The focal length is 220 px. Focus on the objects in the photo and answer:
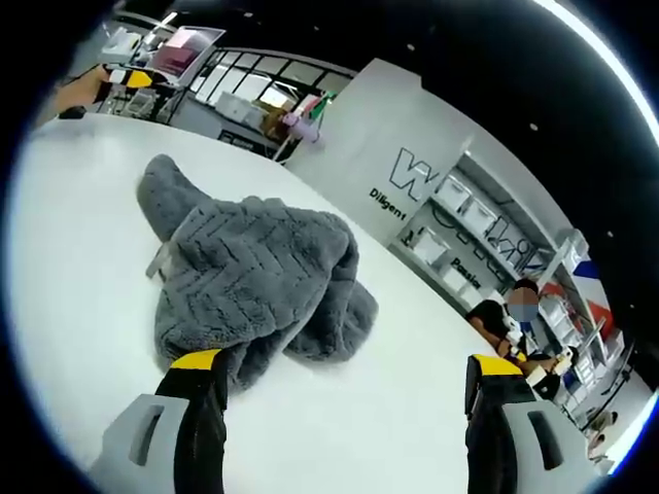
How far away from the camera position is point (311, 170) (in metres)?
2.63

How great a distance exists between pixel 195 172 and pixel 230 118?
207.3 centimetres

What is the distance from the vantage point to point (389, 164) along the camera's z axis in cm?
246.7

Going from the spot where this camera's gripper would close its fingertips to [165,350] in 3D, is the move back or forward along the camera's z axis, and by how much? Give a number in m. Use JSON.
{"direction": "back", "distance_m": 0.034}

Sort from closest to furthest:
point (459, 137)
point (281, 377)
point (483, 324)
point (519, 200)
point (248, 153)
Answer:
1. point (281, 377)
2. point (248, 153)
3. point (483, 324)
4. point (519, 200)
5. point (459, 137)

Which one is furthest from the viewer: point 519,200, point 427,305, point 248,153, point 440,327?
point 519,200

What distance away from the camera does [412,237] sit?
7.297ft

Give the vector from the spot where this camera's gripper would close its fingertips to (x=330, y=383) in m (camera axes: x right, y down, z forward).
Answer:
(-0.022, 0.058, 0.044)

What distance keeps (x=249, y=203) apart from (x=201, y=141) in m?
0.58

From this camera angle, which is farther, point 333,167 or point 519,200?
point 333,167

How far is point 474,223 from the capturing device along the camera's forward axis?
173.3 centimetres

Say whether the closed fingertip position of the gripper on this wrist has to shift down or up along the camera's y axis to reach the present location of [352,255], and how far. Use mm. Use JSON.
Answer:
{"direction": "up", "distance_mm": 57}

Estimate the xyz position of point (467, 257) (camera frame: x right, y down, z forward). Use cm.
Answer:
(153.4, 0.9, 234.2)

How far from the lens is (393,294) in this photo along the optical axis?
48.9 cm

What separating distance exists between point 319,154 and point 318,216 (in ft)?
8.84

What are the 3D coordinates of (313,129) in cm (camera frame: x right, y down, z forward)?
(-32.0, -144.3, 213.8)

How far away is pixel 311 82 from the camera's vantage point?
3.16m

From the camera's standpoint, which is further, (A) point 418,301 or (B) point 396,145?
(B) point 396,145

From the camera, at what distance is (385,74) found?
6.991ft

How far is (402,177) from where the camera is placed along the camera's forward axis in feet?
8.07

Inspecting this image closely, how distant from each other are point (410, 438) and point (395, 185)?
8.643 ft

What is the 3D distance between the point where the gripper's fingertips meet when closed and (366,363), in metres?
0.12

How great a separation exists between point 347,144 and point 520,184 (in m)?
2.33

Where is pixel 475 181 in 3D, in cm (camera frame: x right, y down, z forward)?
(153.9, -87.3, 207.1)

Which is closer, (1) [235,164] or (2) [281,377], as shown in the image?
(2) [281,377]

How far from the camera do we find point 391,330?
1.087 ft

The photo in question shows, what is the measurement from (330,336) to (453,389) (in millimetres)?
266
